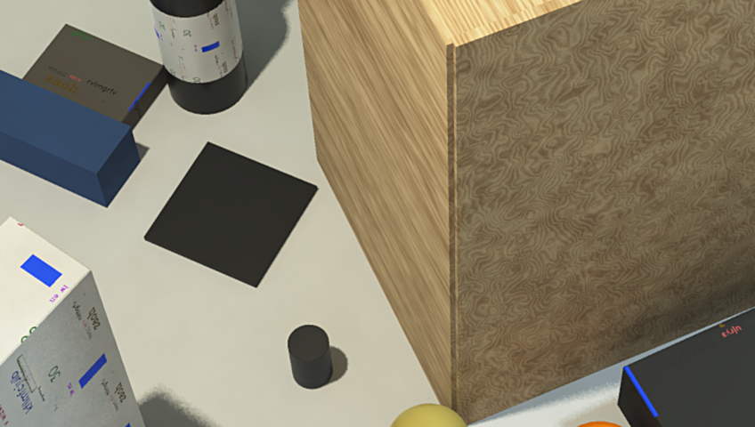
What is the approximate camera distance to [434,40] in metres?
0.859

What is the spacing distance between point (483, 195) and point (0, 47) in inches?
21.88

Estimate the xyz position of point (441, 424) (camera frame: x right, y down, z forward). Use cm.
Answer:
(4.0, 13.3, 112.8)

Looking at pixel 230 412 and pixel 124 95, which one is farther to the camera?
pixel 124 95

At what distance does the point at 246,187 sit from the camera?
4.238 ft

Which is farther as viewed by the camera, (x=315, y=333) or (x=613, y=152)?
(x=315, y=333)

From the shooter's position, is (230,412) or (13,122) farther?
(13,122)

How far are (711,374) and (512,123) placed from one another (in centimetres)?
30.7

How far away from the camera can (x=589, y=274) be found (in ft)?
3.560

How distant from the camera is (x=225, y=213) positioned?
4.200ft

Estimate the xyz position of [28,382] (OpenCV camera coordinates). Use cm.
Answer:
(-18.7, 9.1, 95.7)

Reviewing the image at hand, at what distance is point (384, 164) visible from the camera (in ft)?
3.547

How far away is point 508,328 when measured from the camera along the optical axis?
109.9 centimetres

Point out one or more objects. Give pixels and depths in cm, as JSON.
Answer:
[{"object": "box", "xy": [98, 75], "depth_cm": 133.0}]

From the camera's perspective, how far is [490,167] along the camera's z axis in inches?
36.96

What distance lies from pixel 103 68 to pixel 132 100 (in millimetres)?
38

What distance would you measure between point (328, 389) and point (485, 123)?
1.170ft

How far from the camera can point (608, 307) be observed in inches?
44.60
